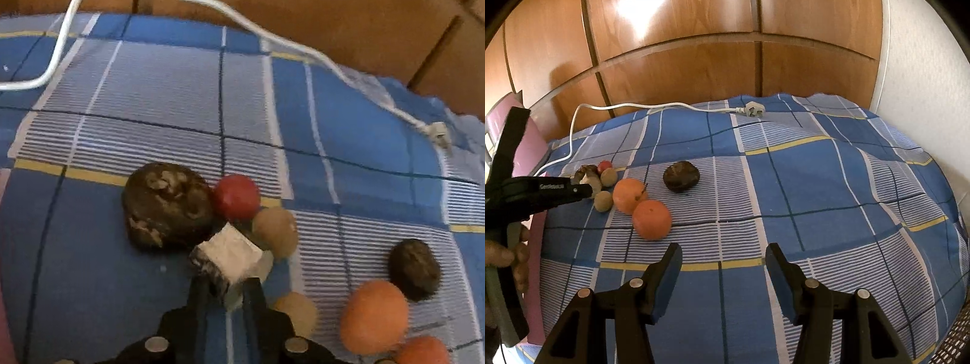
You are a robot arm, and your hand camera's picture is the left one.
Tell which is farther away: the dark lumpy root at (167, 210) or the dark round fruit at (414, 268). dark round fruit
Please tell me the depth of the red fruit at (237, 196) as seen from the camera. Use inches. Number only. 6.0
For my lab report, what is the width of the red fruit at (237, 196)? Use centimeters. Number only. 2.4
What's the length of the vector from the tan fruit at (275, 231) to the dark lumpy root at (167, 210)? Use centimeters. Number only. 5.5
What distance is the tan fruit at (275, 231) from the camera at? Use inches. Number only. 5.8
